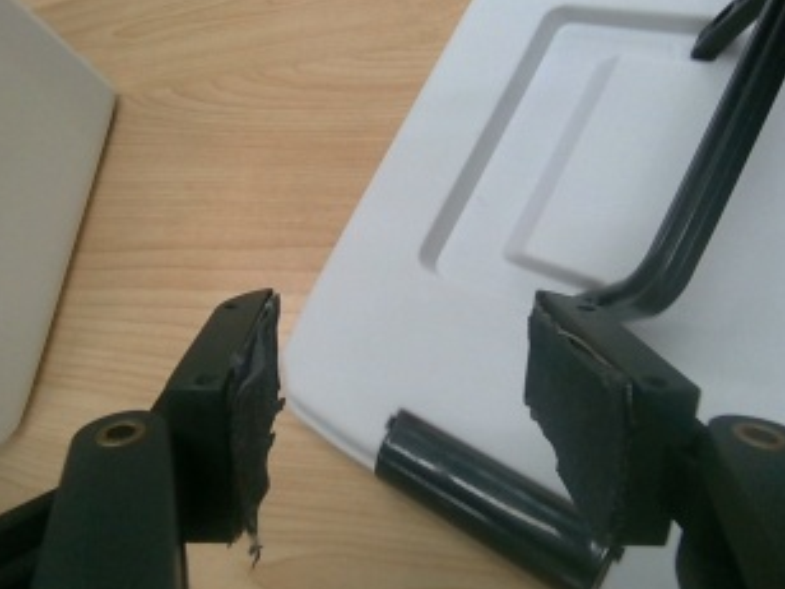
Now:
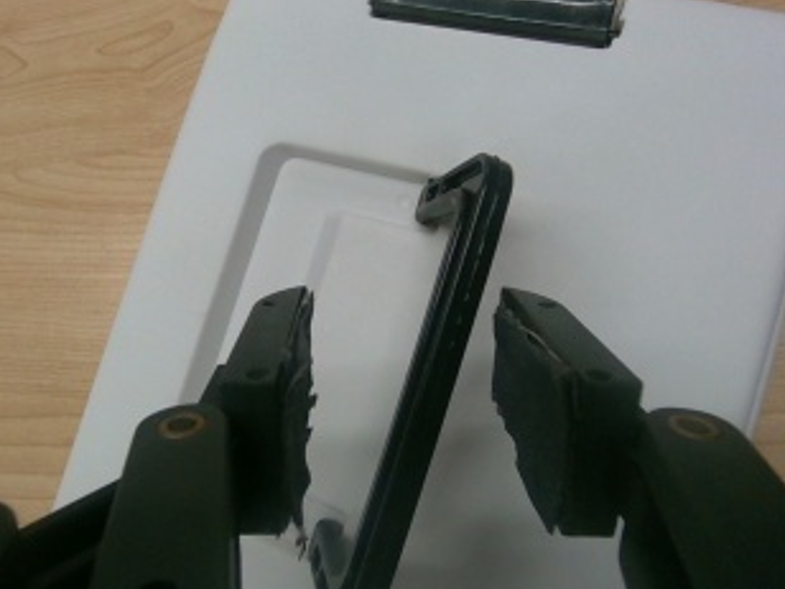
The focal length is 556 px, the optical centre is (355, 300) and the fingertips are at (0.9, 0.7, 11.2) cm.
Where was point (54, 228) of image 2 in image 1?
[323, 105]
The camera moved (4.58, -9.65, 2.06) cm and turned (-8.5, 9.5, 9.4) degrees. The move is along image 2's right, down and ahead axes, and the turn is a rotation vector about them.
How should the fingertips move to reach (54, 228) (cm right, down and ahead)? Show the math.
In image 1: (323, 105)
Lens distortion: small
Corrected for the turn = (323, 105) rotated by (8.5, -9.5, -9.4) degrees = (181, 16)
Shift in y = 16 - 228 = -212 px
Pixels from centre = 16 - 300 = -284 px
Depth = (focal length × move down - pixels from centre × move ahead) / shift = (556 × (-9.65) - (-284) × 2.06) / (-212) = (-5365.4 - (-585.04)) / (-212) = -4780.36 / (-212) = 22.5 cm
Right of the camera = (x - centre x) × depth / focal length = (54 - 355) × 22.5 / 556 = -12.2 cm
Down from the camera = (y - centre y) × depth / focal length = (228 - 300) × 22.5 / 556 = -2.9 cm
From the fingertips = (right, down, depth) - fingertips = (-12.2, -2.9, 22.5) - (0.9, 0.7, 11.2) = (-13.1, -3.6, 11.3) cm
Between the fingers? no
